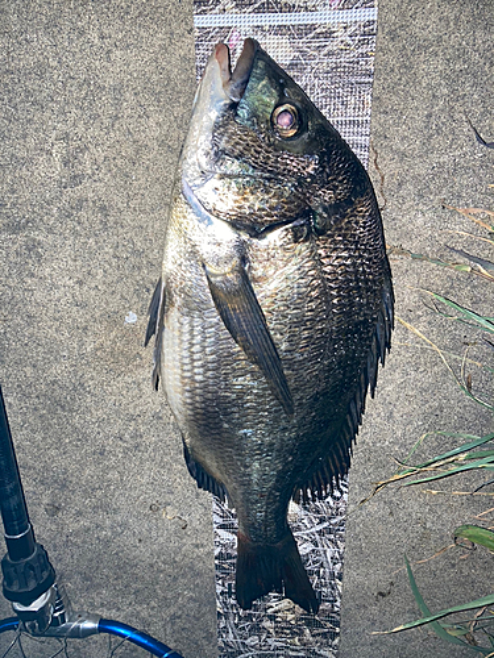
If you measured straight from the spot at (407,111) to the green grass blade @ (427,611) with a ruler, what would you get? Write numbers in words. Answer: Four hundred sixty-two millimetres
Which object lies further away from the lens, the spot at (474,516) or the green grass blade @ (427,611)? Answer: The spot at (474,516)
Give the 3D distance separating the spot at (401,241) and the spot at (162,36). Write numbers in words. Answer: Two hundred ninety-six millimetres
